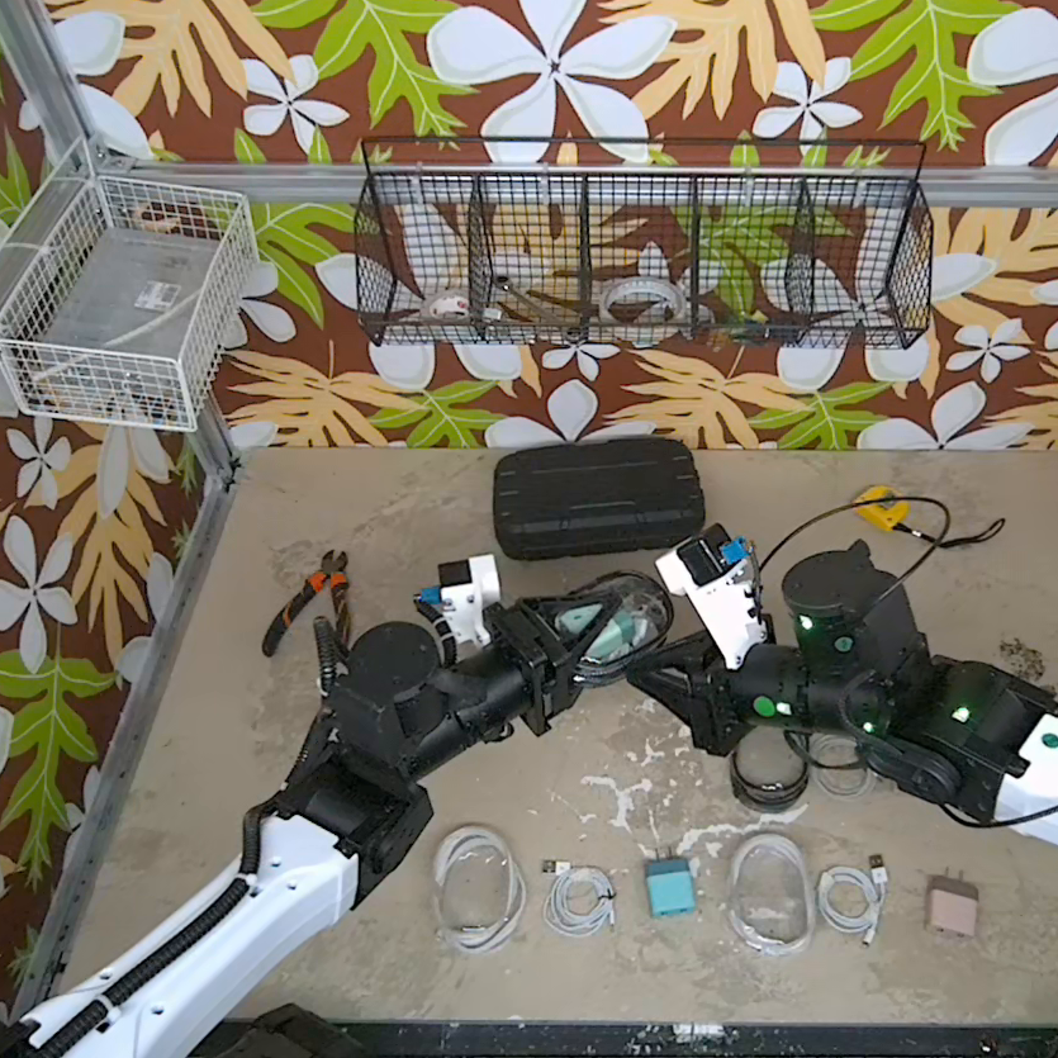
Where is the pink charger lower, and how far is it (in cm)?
(953, 901), 85.5 cm
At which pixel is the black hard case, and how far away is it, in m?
(549, 499), 1.117 m
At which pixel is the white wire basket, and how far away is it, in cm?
(122, 302), 87.0 cm
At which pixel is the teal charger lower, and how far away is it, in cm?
(670, 883), 86.4 cm
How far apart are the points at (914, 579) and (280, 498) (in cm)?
80.3
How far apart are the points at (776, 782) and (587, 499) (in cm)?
39.8
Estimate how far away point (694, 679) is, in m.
0.616
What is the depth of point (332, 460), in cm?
125.4
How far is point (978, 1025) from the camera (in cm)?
80.9
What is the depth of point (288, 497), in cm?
120.4
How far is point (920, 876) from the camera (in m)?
0.884
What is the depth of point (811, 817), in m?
0.925
